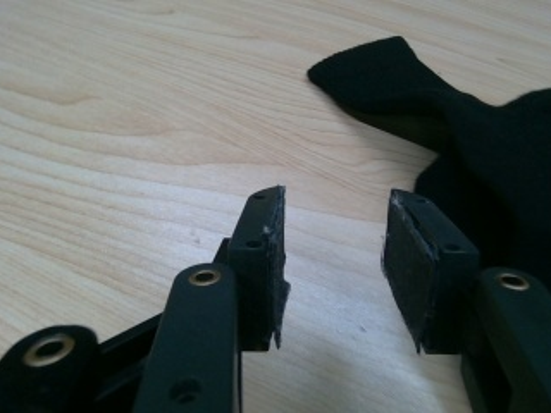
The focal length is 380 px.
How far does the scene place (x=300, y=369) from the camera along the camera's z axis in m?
0.128

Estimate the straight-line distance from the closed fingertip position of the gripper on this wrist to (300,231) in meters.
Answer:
0.050

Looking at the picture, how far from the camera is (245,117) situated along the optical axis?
0.661ft

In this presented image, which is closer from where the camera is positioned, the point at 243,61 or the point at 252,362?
the point at 252,362

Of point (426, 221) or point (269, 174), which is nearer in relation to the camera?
point (426, 221)

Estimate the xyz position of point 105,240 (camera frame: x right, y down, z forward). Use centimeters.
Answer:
(-6.8, 1.4, 15.6)

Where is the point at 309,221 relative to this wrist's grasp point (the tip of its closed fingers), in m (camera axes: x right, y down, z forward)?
(-0.003, 0.000, 0.052)

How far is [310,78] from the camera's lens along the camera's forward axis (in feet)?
0.727

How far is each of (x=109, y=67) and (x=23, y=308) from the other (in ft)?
0.472

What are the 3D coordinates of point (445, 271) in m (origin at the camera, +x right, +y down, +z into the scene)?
(0.033, 0.013, 0.071)

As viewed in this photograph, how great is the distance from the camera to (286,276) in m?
0.148

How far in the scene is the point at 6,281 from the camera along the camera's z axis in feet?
0.478

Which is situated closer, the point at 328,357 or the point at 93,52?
the point at 328,357

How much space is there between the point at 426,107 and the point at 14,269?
191 mm

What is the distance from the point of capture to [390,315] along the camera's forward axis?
139 millimetres

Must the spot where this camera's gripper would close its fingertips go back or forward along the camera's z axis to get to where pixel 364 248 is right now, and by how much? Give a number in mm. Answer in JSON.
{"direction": "forward", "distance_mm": 44}

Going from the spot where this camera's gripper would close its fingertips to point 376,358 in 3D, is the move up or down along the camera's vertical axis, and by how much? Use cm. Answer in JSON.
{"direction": "down", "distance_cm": 4.8}

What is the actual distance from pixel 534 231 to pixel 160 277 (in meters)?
0.135

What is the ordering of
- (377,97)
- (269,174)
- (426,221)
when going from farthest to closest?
1. (377,97)
2. (269,174)
3. (426,221)

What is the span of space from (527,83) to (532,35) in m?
0.069

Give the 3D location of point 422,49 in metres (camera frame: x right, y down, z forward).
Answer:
(0.101, -0.108, 0.248)

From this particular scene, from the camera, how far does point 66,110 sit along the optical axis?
0.201 meters

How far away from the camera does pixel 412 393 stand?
12.3 cm

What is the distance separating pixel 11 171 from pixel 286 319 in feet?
0.460

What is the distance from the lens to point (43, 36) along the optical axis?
0.239 meters

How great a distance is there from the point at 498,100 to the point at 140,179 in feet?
0.685

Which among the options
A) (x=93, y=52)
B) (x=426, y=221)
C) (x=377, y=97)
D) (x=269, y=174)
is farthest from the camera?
(x=93, y=52)
